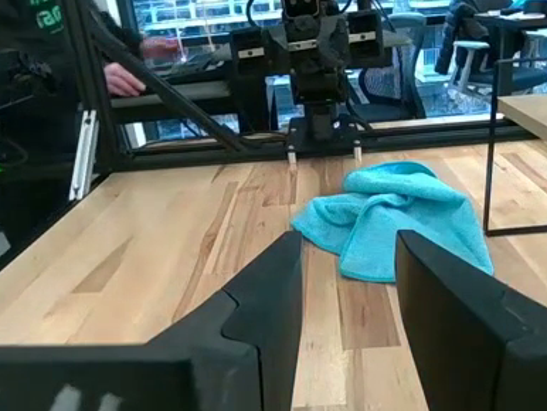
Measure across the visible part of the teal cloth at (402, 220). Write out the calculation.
Actual size ≈ 19.2 cm
Opposite edges: (295, 229), (475, 215)
Size in pixels = √((475 - 295)² + (229 - 215)²) = 181 px
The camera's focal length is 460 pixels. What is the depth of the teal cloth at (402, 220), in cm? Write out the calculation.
Distance = focal length · actual size / size in pixels = 460 · 19.2 / 181 = 48.8 cm
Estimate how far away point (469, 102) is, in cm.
358.1
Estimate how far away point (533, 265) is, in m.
0.430
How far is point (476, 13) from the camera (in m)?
3.201
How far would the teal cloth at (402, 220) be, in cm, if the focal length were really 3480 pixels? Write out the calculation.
Distance = focal length · actual size / size in pixels = 3480 · 19.2 / 181 = 369.1 cm
